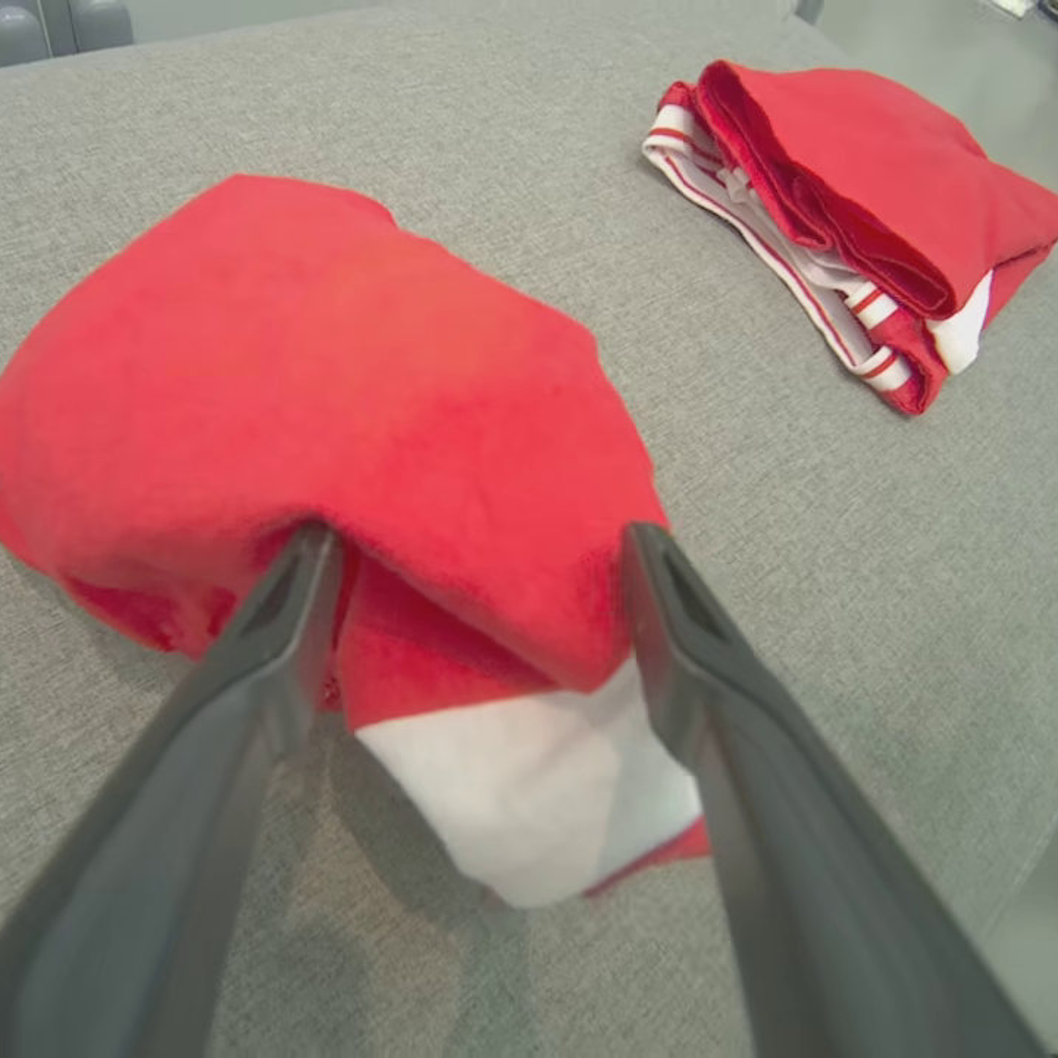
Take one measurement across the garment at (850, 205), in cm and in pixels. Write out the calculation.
Physical span ≈ 18.0 cm
Edges: (692, 85), (995, 315)
Span in pixels = √((995 − 692)² + (315 − 85)²) = 380 px
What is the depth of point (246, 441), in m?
0.116
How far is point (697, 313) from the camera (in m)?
0.291
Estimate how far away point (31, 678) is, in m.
0.172
